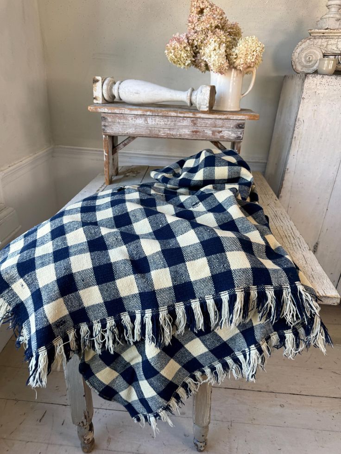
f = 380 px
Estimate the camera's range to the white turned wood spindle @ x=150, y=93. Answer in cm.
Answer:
~157.0 cm
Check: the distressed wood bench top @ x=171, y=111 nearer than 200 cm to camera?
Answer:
Yes
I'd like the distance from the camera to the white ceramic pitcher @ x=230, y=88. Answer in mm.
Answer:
~1574 mm
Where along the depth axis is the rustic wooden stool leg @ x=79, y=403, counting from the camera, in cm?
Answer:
~130.5 cm
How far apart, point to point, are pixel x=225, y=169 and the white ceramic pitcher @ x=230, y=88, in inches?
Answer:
~16.8 in
